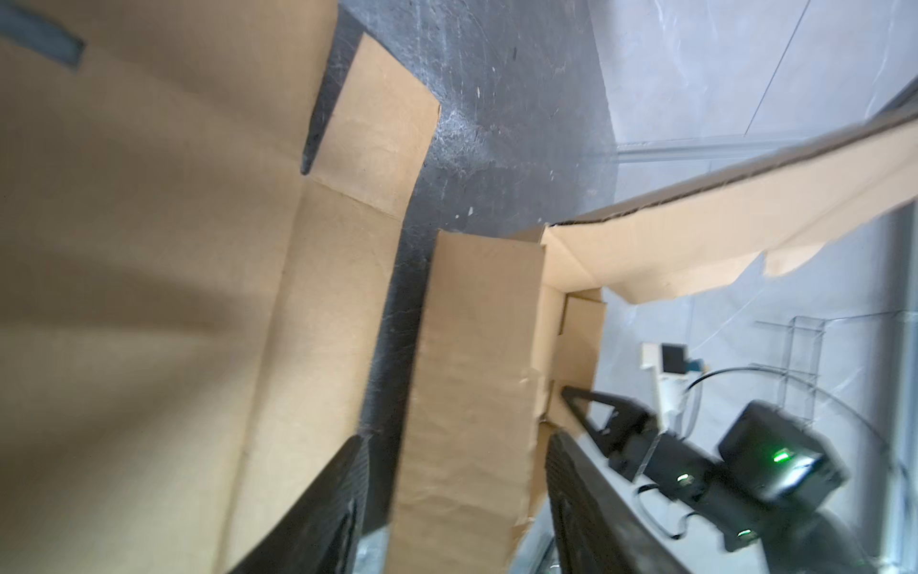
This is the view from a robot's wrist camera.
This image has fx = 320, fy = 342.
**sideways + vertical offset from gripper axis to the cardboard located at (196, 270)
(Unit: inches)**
Left 2.9 in and up 1.9 in

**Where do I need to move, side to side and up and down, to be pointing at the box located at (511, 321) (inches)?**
Right 0.9 in and up 0.3 in

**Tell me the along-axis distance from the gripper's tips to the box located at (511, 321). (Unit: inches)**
2.0 in

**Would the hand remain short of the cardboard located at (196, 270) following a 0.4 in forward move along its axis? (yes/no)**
Yes

